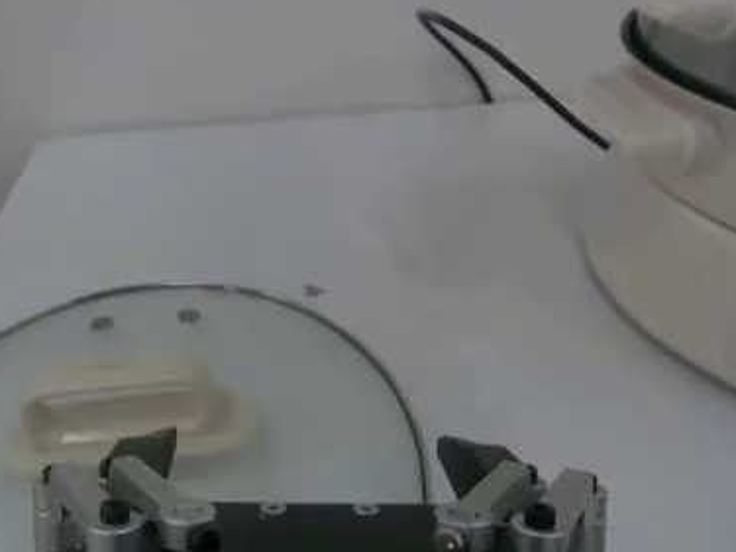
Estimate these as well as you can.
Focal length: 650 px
I'd like the distance from the camera to point (238, 109). Reply in plain English.

Looking through the camera, point (238, 109) is about 60.3 cm away.

Point (373, 425): more than 10 cm from the lens or not?

Yes.

Can you tell how far point (415, 8) is from the camera? Reply in plain English.

Point (415, 8) has a depth from the camera of 58.2 cm.

Need depth of point (167, 262) from the camera. Reply in plain English.

Relative to the camera, point (167, 262) sits at a depth of 43.9 cm.

What is the depth value of point (540, 71)? Reply in plain English.

In this image, the depth of point (540, 71) is roughly 64.1 cm.

